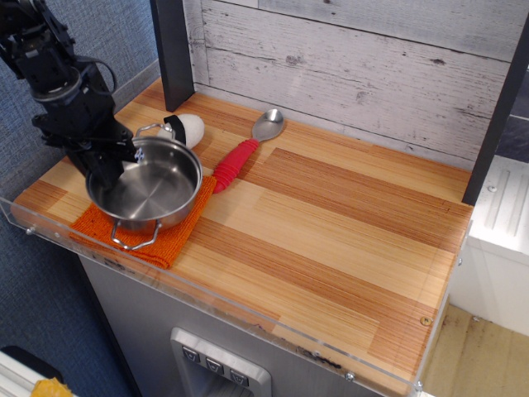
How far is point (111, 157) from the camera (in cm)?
43.7
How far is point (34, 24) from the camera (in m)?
0.340
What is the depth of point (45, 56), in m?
0.361
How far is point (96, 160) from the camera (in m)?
0.426
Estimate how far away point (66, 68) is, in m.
0.381
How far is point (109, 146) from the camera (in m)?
0.426
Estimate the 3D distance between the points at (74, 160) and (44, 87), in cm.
8.1
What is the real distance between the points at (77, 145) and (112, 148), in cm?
3.5
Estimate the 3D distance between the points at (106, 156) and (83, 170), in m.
0.035
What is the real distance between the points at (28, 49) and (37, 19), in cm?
2.8
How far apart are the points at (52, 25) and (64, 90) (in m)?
0.049
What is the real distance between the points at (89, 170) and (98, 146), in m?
0.040
